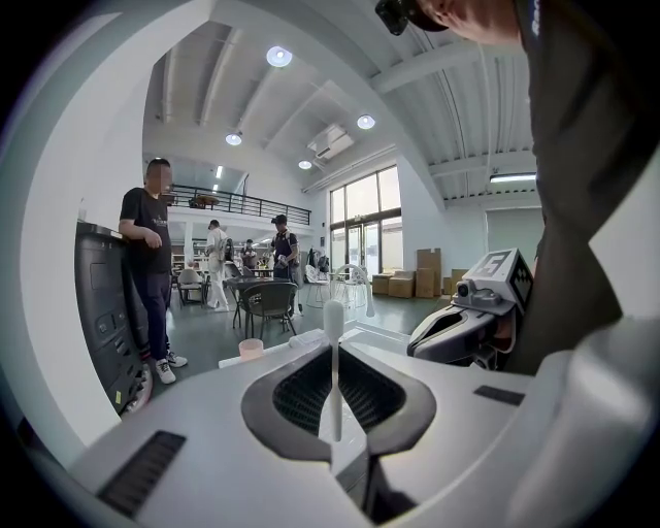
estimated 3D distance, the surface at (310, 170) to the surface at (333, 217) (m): 2.54
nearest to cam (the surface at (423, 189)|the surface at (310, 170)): surface at (423, 189)
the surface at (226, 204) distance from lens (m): 5.15
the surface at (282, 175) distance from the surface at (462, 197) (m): 6.76
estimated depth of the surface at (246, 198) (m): 5.47
